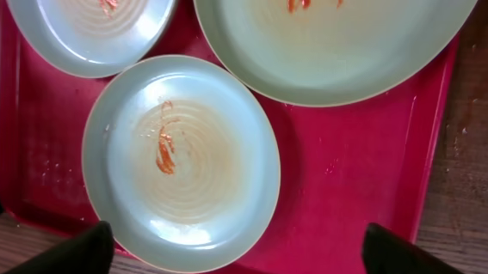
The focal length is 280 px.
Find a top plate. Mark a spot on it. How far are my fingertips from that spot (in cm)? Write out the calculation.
Where the fingertips would meet: at (237, 235), depth ≈ 9.5 cm
Top plate: at (321, 40), depth ≈ 20.4 cm
Ahead = object depth − fingertip depth = 20.4 − 9.5 = 10.9 cm
Right of the fingertips ≈ 6.2 cm
Down from the fingertips ≈ -10.2 cm
Straight-line distance = √(ahead² + right² + down²) = √(10.9² + 6.2² + (-10.2)²) = 16.2 cm
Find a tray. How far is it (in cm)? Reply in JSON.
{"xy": [357, 147], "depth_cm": 21.1}
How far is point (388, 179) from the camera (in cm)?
20.6
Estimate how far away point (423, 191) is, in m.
0.186
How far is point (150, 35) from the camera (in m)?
0.239
